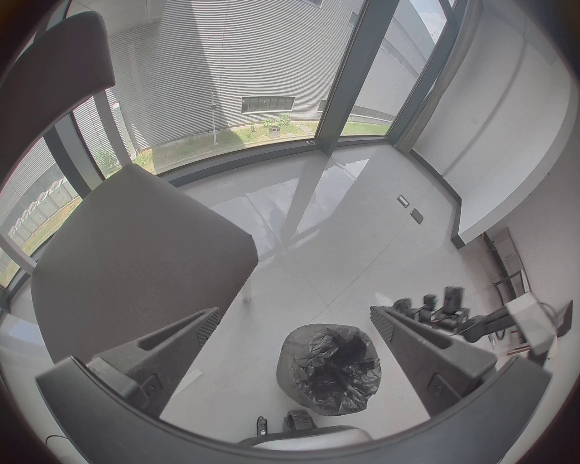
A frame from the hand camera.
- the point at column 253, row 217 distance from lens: 75.7cm
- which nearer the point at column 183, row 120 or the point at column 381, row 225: the point at column 183, row 120
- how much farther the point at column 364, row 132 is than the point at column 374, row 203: 49.4cm
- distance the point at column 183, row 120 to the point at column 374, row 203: 121.7cm
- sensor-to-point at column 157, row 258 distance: 16.2cm
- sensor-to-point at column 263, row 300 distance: 57.7cm
